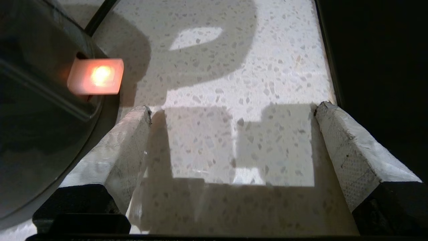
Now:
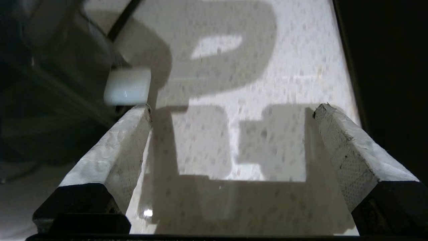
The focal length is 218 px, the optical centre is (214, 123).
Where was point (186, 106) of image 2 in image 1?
[163, 97]
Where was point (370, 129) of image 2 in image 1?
hidden
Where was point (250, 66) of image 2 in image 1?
[229, 56]
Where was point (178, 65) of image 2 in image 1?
[157, 57]
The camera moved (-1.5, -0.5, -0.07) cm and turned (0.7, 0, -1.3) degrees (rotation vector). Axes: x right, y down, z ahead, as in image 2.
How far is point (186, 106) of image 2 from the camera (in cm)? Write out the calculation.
In image 1: (163, 97)
Lens distortion: small
Without the rotation = (163, 97) rotated by (-0.7, 0, 1.3) degrees = (164, 99)
Parallax in x = 164 - 186 = -22 px
Pixels from centre = 164 - 214 = -50 px
Depth = (focal length * move right - pixels from centre * move ahead) / parallax = (218 * (-1.5) - (-50) * (-0.07)) / (-22) = (-327 - 3.5) / (-22) = -330.5 / (-22) = 15.0 cm
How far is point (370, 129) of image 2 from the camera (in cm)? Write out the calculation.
In image 1: hidden, so can't triangulate
Depth: about 13.7 cm
